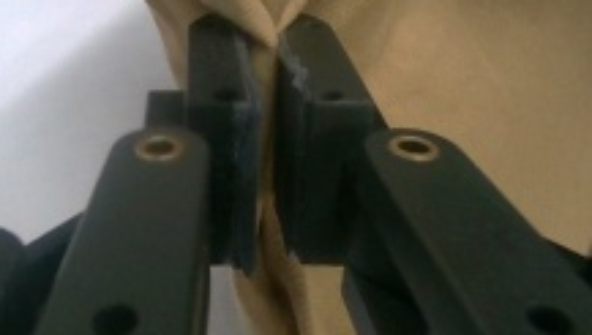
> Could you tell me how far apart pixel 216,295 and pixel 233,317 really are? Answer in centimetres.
0.7 cm.
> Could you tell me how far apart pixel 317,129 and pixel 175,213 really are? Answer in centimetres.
2.6 cm.
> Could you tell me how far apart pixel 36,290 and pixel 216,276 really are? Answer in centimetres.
9.4 cm.
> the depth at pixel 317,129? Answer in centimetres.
8.3 cm.
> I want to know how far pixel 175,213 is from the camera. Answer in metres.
0.065 m.
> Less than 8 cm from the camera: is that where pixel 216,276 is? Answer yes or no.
No.
